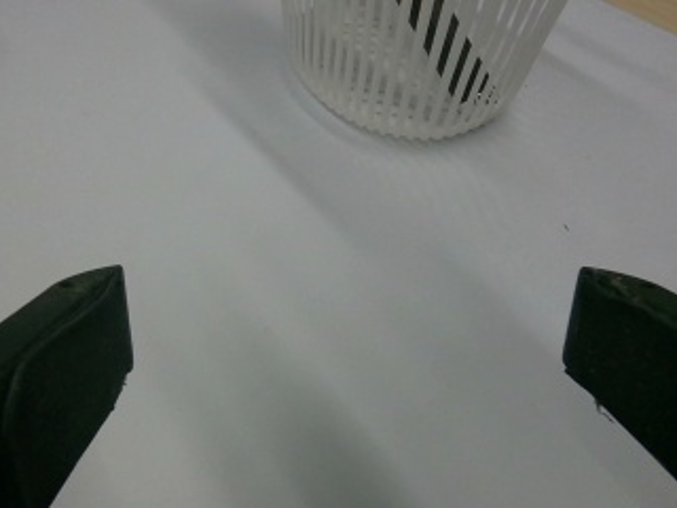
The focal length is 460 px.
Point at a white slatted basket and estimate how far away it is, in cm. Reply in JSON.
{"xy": [413, 64], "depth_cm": 17.8}
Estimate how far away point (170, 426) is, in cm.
15.6
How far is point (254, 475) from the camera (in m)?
0.15
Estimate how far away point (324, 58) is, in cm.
20.9
